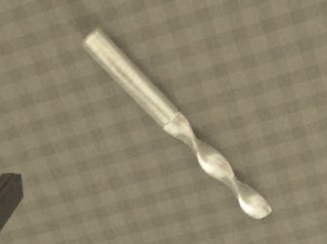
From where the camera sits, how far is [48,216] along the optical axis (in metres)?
0.211

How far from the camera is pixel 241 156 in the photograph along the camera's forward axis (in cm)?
19.3

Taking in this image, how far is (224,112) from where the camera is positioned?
0.187 m

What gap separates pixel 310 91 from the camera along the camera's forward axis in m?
0.181

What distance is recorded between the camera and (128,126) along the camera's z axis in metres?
0.193

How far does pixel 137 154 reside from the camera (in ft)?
0.646

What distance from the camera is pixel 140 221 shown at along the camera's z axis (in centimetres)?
20.7

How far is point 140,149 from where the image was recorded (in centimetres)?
19.6

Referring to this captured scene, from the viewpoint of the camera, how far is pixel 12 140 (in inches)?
7.87
